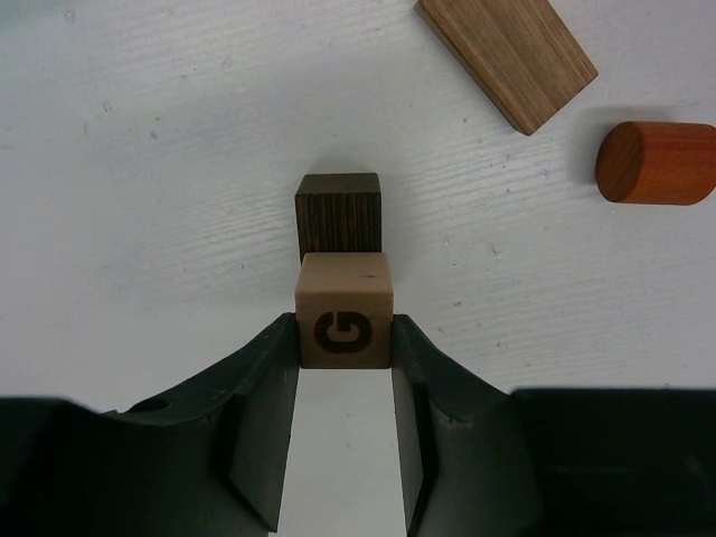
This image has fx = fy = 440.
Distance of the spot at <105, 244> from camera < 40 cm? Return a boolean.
true
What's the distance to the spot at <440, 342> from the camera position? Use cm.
about 20.9 cm
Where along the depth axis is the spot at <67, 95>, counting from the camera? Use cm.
about 16.0 cm
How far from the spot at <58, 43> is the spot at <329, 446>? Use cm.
about 21.6 cm
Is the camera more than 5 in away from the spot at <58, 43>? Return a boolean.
true
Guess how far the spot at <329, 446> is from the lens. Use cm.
about 23.8 cm
